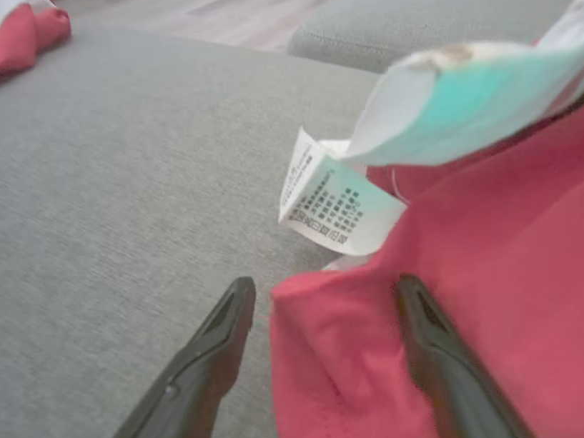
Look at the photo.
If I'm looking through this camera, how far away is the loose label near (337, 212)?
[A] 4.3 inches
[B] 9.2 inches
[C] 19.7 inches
A
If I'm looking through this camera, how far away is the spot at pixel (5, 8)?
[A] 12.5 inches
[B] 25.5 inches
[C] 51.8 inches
A
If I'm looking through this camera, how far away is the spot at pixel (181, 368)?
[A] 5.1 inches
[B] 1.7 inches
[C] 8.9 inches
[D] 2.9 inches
D
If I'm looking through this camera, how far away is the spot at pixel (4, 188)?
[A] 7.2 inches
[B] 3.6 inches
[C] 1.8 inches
A
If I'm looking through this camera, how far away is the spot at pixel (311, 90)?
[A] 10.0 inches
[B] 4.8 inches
A
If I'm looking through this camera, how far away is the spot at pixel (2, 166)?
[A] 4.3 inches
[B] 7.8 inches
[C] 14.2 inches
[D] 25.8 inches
B
